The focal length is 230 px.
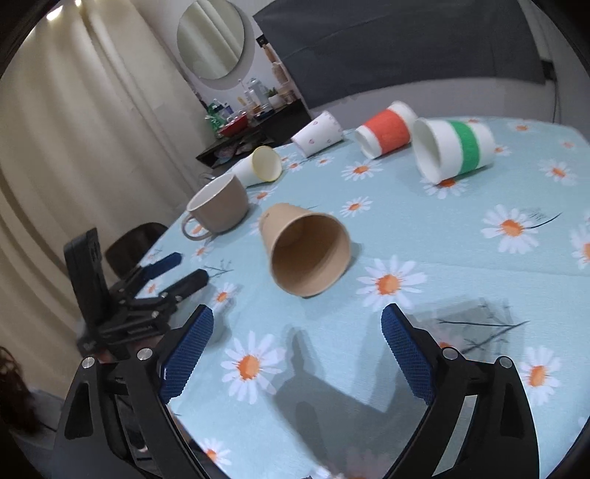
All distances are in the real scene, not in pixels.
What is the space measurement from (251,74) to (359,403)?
1348 millimetres

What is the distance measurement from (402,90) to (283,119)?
54.5 cm

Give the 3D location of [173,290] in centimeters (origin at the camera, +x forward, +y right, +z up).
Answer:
(18.2, -10.9, -4.1)

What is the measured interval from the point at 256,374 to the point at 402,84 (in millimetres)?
1020

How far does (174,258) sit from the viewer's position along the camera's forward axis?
0.914 feet

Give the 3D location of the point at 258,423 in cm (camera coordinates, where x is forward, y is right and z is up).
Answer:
(12.7, -2.6, -13.0)

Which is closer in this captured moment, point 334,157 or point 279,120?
point 334,157

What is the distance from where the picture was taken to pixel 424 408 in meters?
0.090

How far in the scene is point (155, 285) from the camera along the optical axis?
36.4 centimetres

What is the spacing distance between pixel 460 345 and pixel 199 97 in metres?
1.712

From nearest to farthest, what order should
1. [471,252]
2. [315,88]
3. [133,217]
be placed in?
[471,252] → [315,88] → [133,217]

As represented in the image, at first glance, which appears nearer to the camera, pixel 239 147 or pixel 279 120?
pixel 279 120

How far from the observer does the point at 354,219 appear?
0.786ft

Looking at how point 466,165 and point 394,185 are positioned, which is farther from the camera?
point 394,185

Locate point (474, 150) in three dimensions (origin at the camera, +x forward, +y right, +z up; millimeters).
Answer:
(167, 190, 101)

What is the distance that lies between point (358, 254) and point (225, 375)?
6.47 inches

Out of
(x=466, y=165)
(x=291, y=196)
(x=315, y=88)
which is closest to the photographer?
(x=466, y=165)

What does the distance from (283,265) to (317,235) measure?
44 mm

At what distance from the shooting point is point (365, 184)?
0.279 meters

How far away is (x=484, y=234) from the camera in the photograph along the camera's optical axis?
145 millimetres

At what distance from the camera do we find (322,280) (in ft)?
0.651

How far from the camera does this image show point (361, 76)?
0.732 metres

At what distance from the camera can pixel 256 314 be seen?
0.209 meters

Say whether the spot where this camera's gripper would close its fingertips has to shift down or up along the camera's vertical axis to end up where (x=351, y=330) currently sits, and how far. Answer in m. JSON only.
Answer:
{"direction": "down", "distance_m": 0.026}

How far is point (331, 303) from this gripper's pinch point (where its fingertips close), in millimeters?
60

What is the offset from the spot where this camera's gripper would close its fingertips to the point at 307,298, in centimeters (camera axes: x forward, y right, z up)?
(6.6, 1.1, -0.9)

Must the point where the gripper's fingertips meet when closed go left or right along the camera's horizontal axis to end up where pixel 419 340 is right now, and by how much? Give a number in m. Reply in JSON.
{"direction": "right", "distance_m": 0.050}
